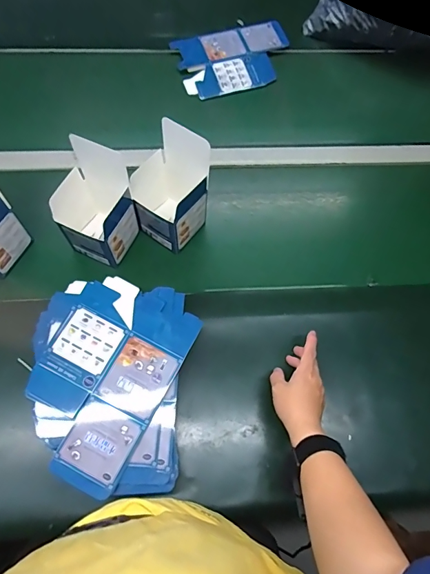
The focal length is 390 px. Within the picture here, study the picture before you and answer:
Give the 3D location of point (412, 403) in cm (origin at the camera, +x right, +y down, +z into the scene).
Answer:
(29.6, 17.4, 58.3)

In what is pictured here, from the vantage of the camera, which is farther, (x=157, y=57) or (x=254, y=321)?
(x=157, y=57)

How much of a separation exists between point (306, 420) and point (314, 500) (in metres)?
0.097

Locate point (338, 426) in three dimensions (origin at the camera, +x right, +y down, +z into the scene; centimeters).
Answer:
(17.6, 19.8, 55.3)

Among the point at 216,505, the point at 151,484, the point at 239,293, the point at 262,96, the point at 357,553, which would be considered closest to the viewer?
the point at 357,553

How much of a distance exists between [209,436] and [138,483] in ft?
0.389

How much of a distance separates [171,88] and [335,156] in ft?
1.128

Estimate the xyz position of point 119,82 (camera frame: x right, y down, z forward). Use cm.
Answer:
(-18.8, -40.2, 76.5)

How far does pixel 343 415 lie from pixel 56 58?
0.826 m

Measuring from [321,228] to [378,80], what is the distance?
0.404 meters

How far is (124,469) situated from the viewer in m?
0.457

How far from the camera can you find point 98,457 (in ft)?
1.498

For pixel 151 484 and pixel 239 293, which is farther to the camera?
pixel 239 293

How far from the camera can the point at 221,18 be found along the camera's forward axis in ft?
2.834

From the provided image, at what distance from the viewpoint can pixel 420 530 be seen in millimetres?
1119

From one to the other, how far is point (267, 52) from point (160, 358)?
648 mm

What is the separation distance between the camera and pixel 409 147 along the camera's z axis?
2.410 ft

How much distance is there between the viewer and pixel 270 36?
2.570 feet

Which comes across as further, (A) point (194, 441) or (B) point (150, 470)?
(A) point (194, 441)

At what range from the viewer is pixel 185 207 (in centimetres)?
55.6

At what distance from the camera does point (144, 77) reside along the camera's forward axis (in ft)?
2.501

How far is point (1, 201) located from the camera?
0.530 meters

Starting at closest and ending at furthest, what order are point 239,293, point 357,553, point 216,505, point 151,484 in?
point 357,553 < point 151,484 < point 216,505 < point 239,293
